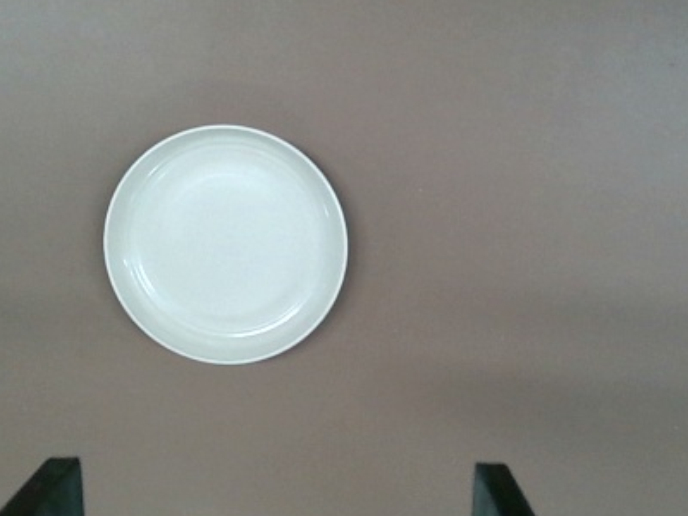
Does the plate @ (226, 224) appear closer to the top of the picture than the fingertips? Yes.
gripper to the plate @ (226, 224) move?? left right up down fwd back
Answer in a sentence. Head 7.0 centimetres left, 2.3 centimetres up and 39.8 centimetres forward.
